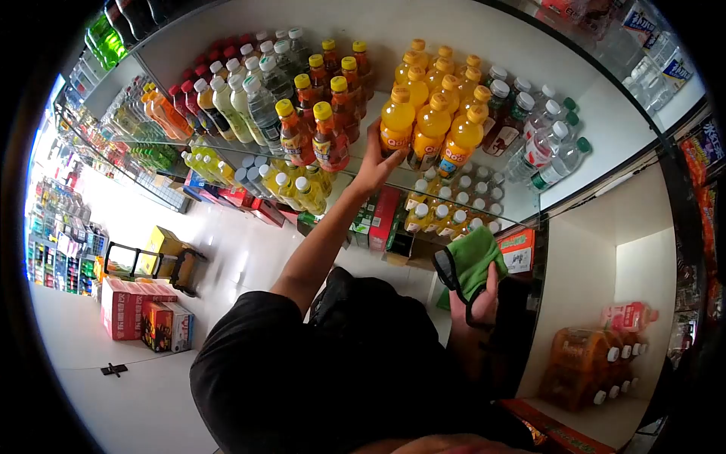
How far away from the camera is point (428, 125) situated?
1.209 ft

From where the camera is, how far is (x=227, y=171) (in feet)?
2.696

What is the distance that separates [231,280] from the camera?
153.0 cm

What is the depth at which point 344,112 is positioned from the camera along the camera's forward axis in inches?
17.21

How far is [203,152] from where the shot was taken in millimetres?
800

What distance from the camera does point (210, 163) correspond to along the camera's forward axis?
78.2 centimetres

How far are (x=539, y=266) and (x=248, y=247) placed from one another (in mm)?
1844

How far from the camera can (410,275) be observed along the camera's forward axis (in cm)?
163.4

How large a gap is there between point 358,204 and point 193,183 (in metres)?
1.314

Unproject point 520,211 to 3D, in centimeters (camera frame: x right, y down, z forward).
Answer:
(43.7, -5.2, 62.9)

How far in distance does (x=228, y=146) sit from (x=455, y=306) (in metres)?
0.771

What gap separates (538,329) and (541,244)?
22.9 centimetres

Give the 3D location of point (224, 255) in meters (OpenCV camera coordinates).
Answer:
(-1.345, 0.242, 1.670)

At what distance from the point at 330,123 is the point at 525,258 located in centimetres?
62.7

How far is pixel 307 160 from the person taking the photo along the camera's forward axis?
19.78 inches

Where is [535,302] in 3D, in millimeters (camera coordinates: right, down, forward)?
(391, 189, 467)

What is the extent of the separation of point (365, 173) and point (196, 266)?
203.8 cm

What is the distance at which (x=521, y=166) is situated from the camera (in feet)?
1.496
